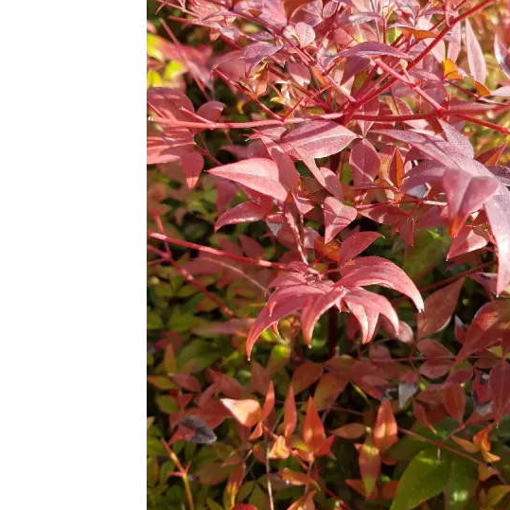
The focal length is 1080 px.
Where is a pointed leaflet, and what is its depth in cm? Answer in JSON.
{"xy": [507, 235], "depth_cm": 40.3}
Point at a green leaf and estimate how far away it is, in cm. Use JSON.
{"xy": [420, 482], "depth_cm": 58.4}
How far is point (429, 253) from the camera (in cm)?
66.2
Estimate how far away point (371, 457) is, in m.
0.602
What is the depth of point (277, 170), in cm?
49.1
